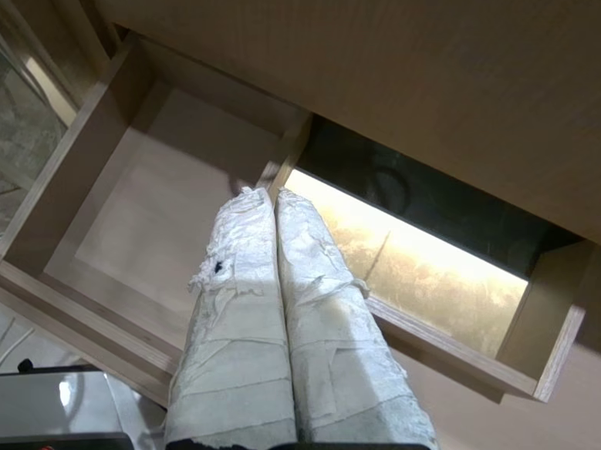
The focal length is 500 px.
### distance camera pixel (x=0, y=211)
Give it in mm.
943 mm

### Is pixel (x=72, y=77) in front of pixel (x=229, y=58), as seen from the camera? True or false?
False

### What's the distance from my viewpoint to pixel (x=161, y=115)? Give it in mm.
768 mm

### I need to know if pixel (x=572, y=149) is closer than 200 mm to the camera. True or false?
False

